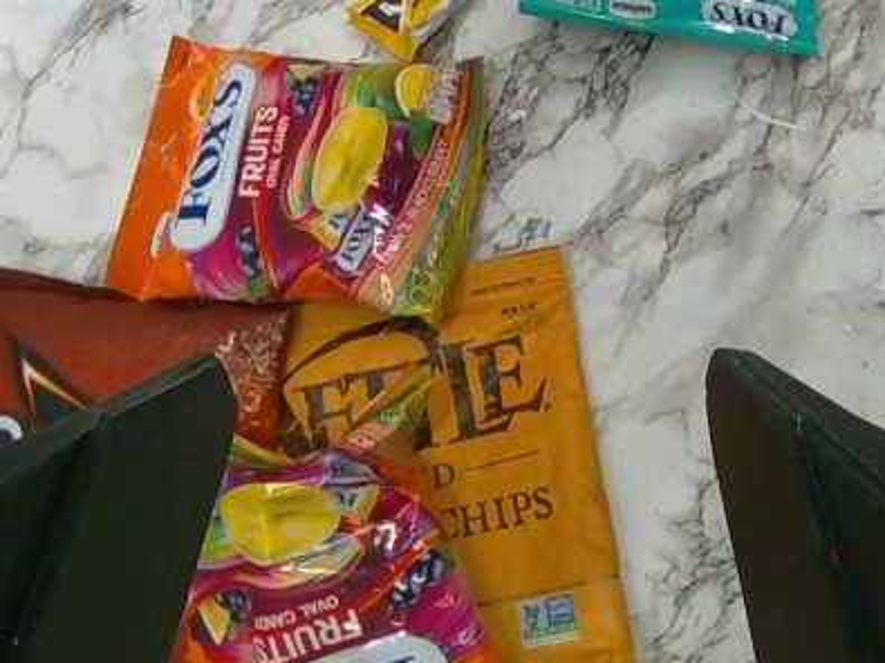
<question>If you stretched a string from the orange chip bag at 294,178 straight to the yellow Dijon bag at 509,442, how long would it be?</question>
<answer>Measured in 3D, the distance from the orange chip bag at 294,178 to the yellow Dijon bag at 509,442 is 15.1 cm.</answer>
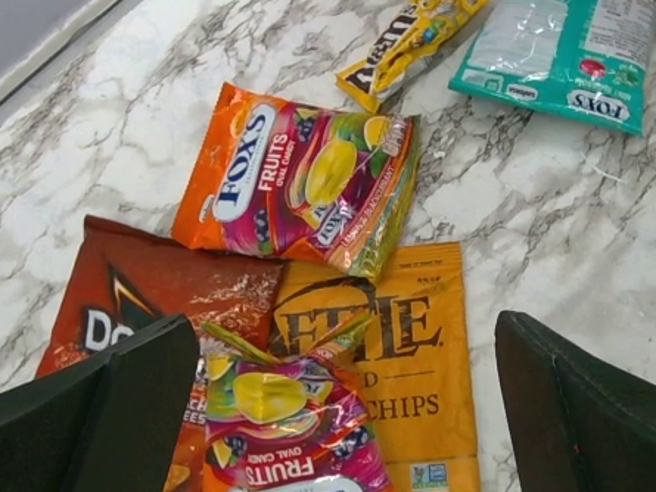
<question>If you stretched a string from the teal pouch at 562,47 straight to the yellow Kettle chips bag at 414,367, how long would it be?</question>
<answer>Measured in 3D, the distance from the teal pouch at 562,47 to the yellow Kettle chips bag at 414,367 is 24.4 cm.</answer>
